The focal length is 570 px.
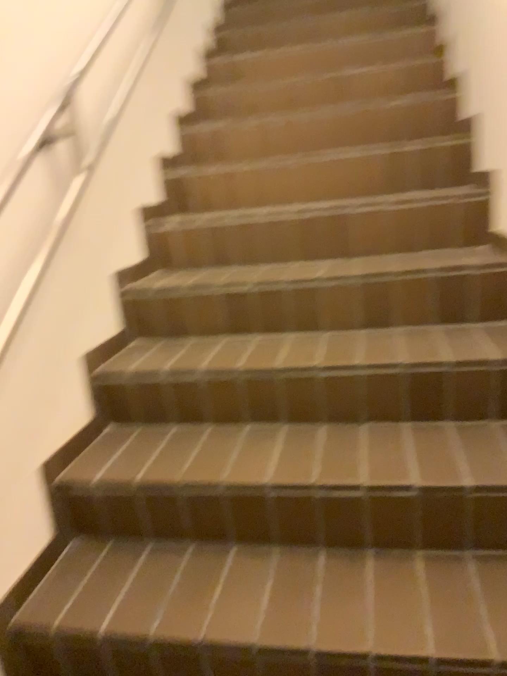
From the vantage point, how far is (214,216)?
80.1 inches

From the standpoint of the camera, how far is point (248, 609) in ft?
3.73

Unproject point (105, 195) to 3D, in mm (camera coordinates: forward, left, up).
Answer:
(1723, 445, 410)

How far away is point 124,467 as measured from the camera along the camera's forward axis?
1434 mm

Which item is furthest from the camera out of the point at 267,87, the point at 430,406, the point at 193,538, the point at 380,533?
the point at 267,87

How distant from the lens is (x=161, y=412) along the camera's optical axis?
1.61 metres

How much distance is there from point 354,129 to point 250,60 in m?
0.95

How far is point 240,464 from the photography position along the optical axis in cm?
137

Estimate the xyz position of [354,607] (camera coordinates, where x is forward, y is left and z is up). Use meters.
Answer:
(1.11, -0.20, -0.54)

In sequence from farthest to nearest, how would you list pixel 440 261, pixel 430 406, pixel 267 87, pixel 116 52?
pixel 267 87, pixel 116 52, pixel 440 261, pixel 430 406

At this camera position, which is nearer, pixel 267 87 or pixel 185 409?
pixel 185 409

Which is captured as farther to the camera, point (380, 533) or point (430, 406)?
point (430, 406)

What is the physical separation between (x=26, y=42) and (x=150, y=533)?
47.8 inches

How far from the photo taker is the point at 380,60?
2.62 metres

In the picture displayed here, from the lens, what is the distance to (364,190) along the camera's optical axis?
6.76 feet

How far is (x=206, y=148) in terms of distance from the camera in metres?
2.51

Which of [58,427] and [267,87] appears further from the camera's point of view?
[267,87]

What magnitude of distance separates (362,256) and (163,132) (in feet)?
3.16

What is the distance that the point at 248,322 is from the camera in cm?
177

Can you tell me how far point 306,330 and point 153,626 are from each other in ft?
3.03

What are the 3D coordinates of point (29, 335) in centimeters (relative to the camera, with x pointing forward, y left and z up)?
(130, 51, -1)

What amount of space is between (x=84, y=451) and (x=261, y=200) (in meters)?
1.18

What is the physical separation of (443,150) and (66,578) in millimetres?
1814
